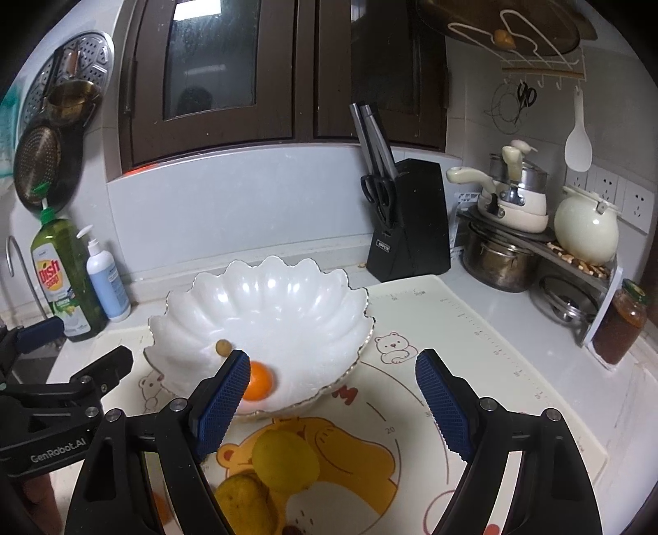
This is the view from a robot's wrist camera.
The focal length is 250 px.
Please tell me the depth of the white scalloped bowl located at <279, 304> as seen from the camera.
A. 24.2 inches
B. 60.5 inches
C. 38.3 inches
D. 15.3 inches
D
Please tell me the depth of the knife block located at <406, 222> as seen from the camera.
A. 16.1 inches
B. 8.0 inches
A
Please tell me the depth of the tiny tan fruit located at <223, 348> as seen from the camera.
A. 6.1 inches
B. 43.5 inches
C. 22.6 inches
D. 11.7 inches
D
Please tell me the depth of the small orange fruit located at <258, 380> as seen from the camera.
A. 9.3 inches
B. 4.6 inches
A
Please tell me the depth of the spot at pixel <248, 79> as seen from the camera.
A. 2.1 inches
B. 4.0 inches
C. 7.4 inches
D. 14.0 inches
D
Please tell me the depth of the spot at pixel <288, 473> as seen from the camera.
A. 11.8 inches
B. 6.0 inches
B
